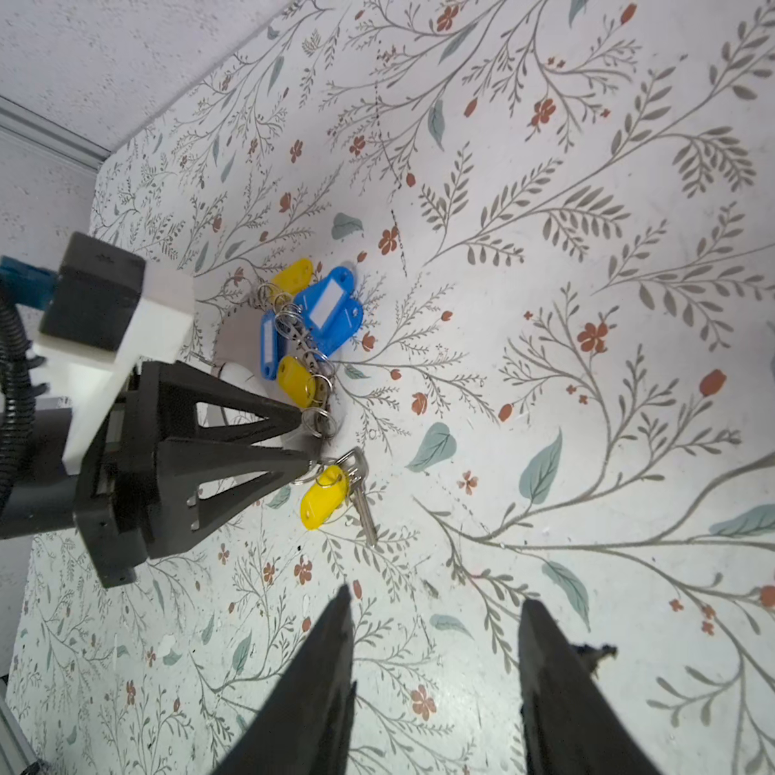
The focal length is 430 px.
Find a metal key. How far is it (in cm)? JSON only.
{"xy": [352, 461], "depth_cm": 26.2}
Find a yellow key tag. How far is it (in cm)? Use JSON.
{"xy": [326, 496], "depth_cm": 25.8}
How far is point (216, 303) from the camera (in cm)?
38.6
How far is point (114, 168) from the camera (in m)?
0.611
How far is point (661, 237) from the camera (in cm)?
17.8
